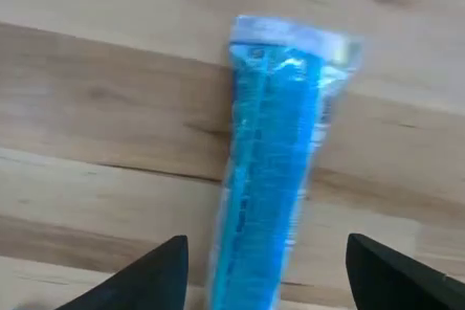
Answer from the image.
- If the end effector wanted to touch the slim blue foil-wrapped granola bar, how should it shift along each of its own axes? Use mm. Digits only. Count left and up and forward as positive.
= -3, 15, 14
